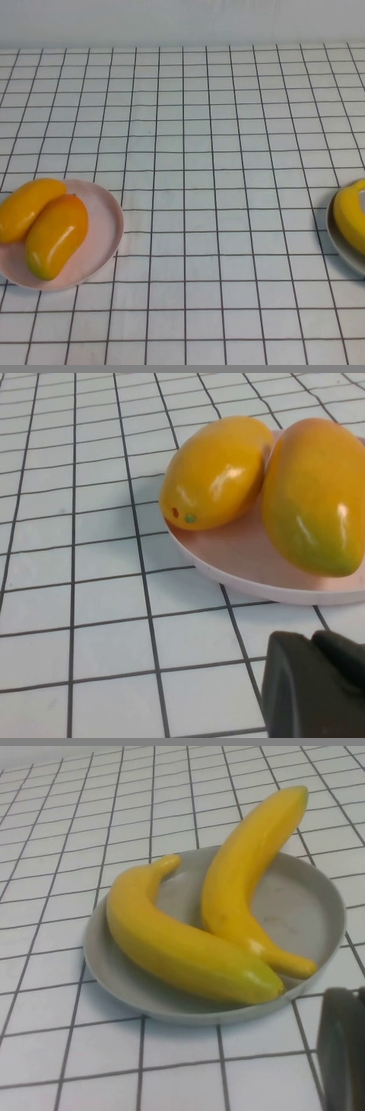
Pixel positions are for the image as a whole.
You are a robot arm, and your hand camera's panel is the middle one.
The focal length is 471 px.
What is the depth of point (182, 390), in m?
0.524
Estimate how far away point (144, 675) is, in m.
0.259
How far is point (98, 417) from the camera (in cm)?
50.5
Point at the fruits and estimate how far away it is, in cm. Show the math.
Location: (218, 471)
Opposite edges: (171, 460), (258, 485)
Apparent span = sqrt((258 - 171)^2 + (485 - 460)^2) = 91 px
True span: about 6.0 cm
Distance from the camera = focal length * true span / apparent span = 471 * 6.0 / 91 = 31.1 cm
